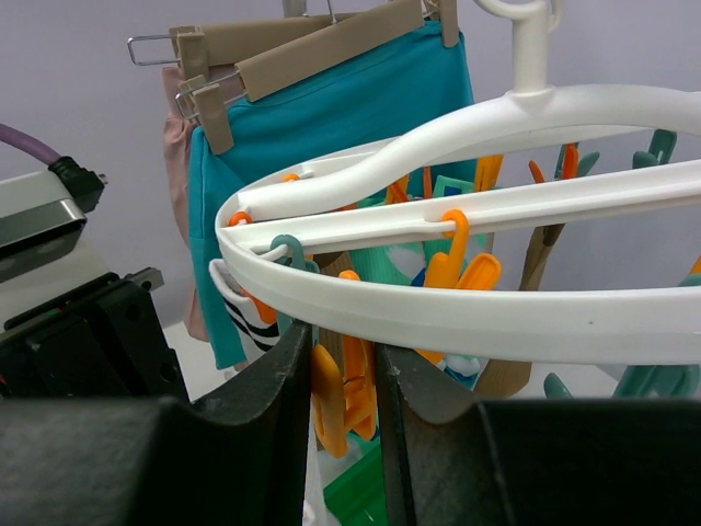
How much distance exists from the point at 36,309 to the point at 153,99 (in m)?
0.56

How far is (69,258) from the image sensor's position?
7.58 inches

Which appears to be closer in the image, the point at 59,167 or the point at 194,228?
the point at 59,167

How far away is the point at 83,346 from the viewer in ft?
0.59

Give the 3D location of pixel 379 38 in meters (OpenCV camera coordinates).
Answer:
(0.026, -0.193, 0.365)

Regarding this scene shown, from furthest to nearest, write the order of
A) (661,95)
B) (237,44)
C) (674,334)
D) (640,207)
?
(237,44) → (661,95) → (640,207) → (674,334)

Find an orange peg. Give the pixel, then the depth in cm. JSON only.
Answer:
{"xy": [329, 408], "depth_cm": 13.3}

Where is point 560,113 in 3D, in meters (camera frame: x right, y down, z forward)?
(0.100, -0.071, 0.200)

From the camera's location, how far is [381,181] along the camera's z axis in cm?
22.2

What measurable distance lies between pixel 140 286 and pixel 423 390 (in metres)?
0.17

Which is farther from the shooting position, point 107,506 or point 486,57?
point 486,57

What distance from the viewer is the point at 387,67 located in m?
0.38

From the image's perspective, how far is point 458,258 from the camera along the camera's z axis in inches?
6.33

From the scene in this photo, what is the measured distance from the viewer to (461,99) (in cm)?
44.0

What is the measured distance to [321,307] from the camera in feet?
0.41

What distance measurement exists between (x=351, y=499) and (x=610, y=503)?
54.7 centimetres

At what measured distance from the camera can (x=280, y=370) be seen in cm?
9.4

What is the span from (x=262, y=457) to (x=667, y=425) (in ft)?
0.16
